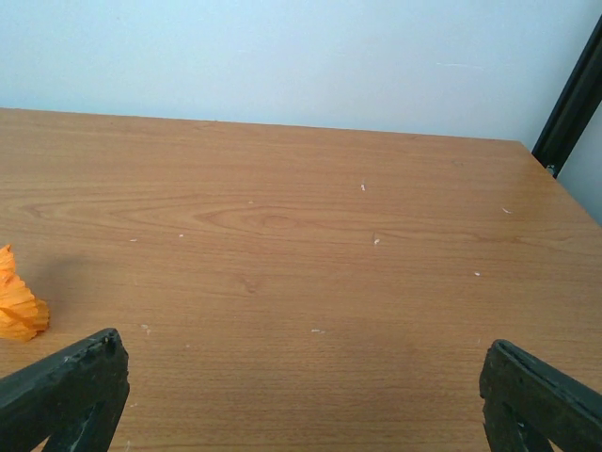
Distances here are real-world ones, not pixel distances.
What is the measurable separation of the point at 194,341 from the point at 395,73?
0.360 metres

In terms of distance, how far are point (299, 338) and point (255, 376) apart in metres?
0.034

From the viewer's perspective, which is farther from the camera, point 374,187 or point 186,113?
point 186,113

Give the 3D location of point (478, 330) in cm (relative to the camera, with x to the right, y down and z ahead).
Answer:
(11.2, 6.7, 23.1)

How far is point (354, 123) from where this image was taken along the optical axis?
459mm

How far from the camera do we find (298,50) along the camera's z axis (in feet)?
1.344

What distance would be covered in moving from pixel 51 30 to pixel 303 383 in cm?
46.6

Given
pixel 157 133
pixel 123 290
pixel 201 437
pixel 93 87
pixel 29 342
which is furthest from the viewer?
pixel 93 87

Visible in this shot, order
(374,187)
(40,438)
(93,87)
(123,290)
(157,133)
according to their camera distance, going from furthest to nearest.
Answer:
(93,87) → (157,133) → (374,187) → (123,290) → (40,438)

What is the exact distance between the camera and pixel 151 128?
1.395 feet

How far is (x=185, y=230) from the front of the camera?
11.35 inches

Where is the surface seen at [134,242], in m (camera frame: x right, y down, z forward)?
(-0.125, 0.014, 0.274)

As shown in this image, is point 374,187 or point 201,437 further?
point 374,187

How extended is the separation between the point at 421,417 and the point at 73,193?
31.7 cm

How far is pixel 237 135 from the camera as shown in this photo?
42.1cm

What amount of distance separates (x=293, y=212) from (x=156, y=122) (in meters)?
0.234

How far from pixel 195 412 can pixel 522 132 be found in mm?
475

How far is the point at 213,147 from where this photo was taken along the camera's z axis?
39.6 centimetres

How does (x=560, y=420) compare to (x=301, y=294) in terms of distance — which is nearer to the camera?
(x=560, y=420)

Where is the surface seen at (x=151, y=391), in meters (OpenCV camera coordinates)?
(-0.077, 0.086, 0.189)

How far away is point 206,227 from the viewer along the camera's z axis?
0.293 metres

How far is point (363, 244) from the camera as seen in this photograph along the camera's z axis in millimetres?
287

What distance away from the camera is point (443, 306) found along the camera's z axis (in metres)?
0.244
